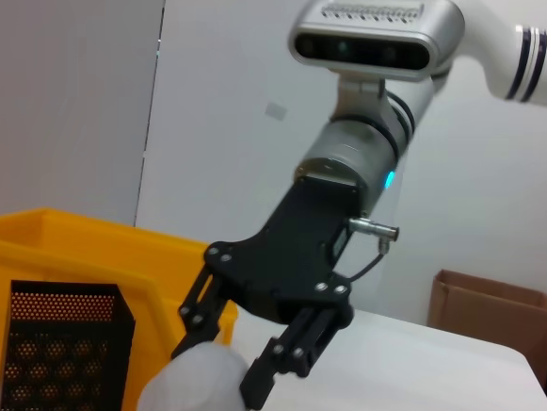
The distance from the camera to the cardboard box at <493, 307> is 97 inches.
Looking through the camera, the pen holder at <60, 353> is about 13 inches away.
The camera is separated from the spot at pixel <296, 126> by 34 inches.
